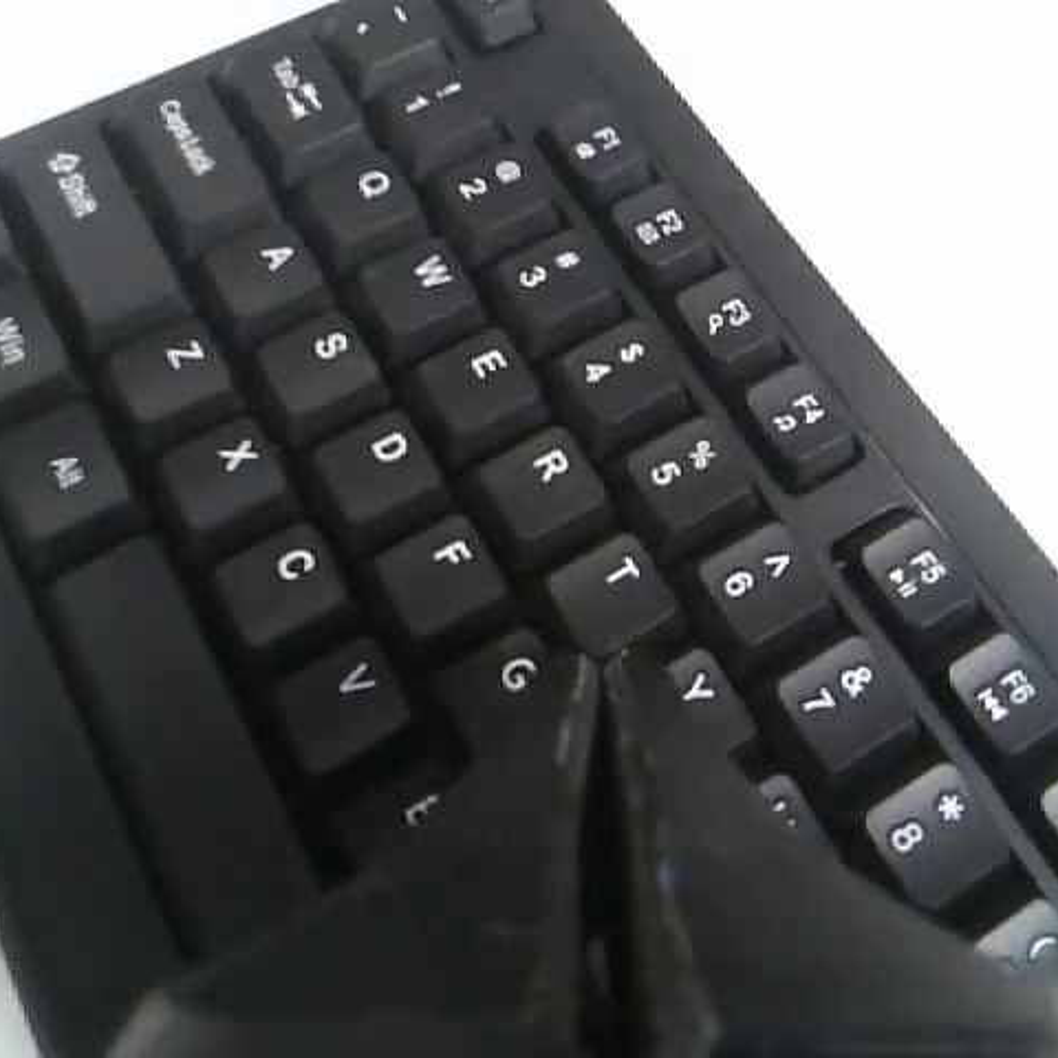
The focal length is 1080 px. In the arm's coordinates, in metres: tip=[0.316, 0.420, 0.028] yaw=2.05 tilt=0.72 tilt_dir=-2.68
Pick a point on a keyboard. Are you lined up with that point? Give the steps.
Keyboard: at (358, 364)
Where the gripper would land if lowered straight down: (590, 804)
Offset right in the picture ≈ -0.035 m
Offset up in the picture ≈ 0.062 m
Picture right, in the arm's axes = (cos(yaw), sin(yaw)) = (cos(2.05), sin(2.05)) = (-0.461, 0.887)
Picture up, in the arm's axes = (-sin(yaw), cos(yaw)) = (-0.887, -0.461)
Move = offset right · picture right + offset up · picture up = -0.035 · (-0.461, 0.887) + 0.062 · (-0.887, -0.461) = (-0.039, -0.060) m
Target = tip + move = (0.316, 0.420) + (-0.039, -0.060) = (0.277, 0.360) m
Length of the move = √((-0.039)² + (-0.060)²) = 0.072 m
Lined up (within 0.02 m)? 0.072 ≥ 0.02, so no
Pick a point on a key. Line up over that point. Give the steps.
Key: at (157, 704)
Where the gripper would land if lowered straight down: (590, 804)
Offset right in the picture ≈ -0.057 m
Offset up in the picture ≈ 0.012 m
Picture right, in the arm's axes = (cos(yaw), sin(yaw)) = (cos(2.05), sin(2.05)) = (-0.461, 0.887)
Picture up, in the arm's axes = (-sin(yaw), cos(yaw)) = (-0.887, -0.461)
Move = offset right · picture right + offset up · picture up = -0.057 · (-0.461, 0.887) + 0.012 · (-0.887, -0.461) = (0.016, -0.056) m
Target = tip + move = (0.316, 0.420) + (0.016, -0.056) = (0.332, 0.364) m
Length of the move = √(0.016² + (-0.056)²) = 0.058 m
Lined up before moving (within 0.02 m)? 0.058 ≥ 0.02, so no
